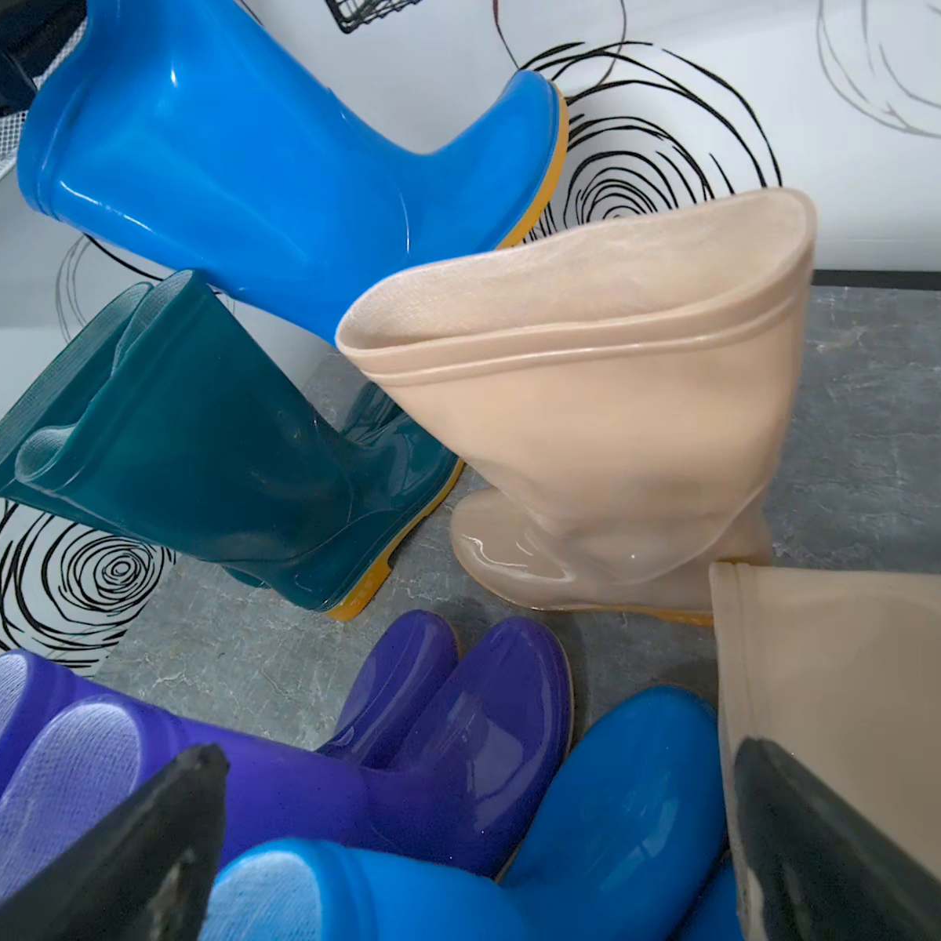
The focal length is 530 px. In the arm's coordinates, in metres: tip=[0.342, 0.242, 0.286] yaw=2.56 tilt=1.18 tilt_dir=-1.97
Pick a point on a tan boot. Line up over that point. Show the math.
Tan boot: at (593, 357)
Spot straight below the gripper: (673, 866)
Offset right in the image ≈ 0.029 m, after correcting for the viewing angle (in raw pixels, the point is left of the landing spot)
Offset up in the image ≈ 0.112 m
Image right, in the arm's axes = (cos(yaw), sin(yaw)) = (cos(2.56), sin(2.56)) = (-0.836, 0.549)
Image up, in the arm's axes = (-sin(yaw), cos(yaw)) = (-0.549, -0.836)
Move = offset right × image right + offset up × image up = 0.029 × (-0.836, 0.549) + 0.112 × (-0.549, -0.836) = (-0.086, -0.078) m
New position = tip + move = (0.342, 0.242) + (-0.086, -0.078) = (0.256, 0.164) m
Length of the move = √((-0.086)² + (-0.078)²) = 0.116 m
Lined up before the move (within 0.02 m)? 0.116 ≥ 0.02, so no
